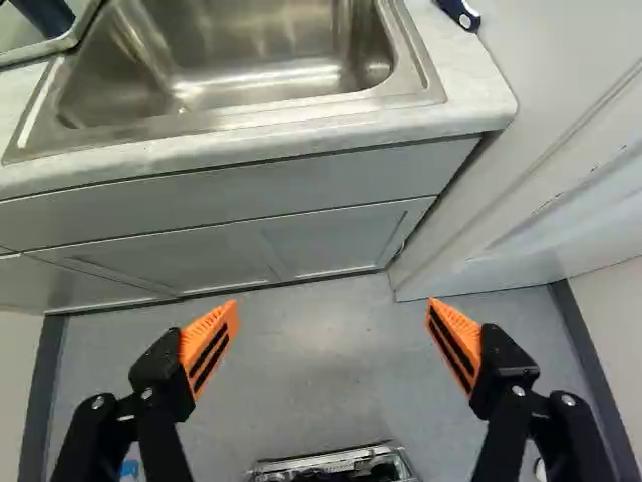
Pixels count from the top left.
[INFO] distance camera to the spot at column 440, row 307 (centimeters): 15.9
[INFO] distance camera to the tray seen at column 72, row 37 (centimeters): 36.9
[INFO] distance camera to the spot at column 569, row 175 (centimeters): 26.6
